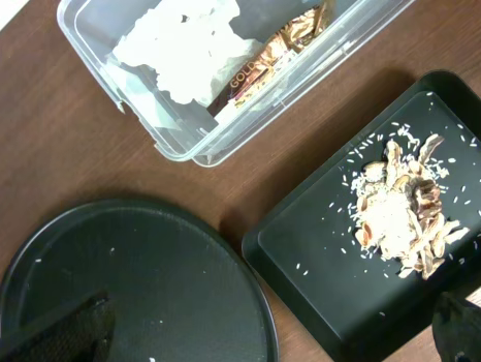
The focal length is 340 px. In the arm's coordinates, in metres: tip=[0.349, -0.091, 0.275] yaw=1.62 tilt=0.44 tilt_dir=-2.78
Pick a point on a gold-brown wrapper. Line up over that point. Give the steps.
Gold-brown wrapper: pixel (280, 53)
Going straight down, the gripper lands at: (309, 212)
Offset right in the picture ≈ -0.028 m
Offset up in the picture ≈ 0.165 m
Picture right, in the arm's axes = (cos(yaw), sin(yaw)) = (cos(1.62), sin(1.62)) = (-0.049, 0.999)
Picture up, in the arm's axes = (-sin(yaw), cos(yaw)) = (-0.999, -0.049)
Move = offset right * picture right + offset up * picture up = -0.028 * (-0.049, 0.999) + 0.165 * (-0.999, -0.049) = (-0.163, -0.036) m
Target = tip + move = (0.349, -0.091) + (-0.163, -0.036) = (0.186, -0.127) m
Distance to move = sqrt((-0.163)^2 + (-0.036)^2) = 0.167 m
Already lined up (within 0.02 m)? 0.167 >= 0.02, so no
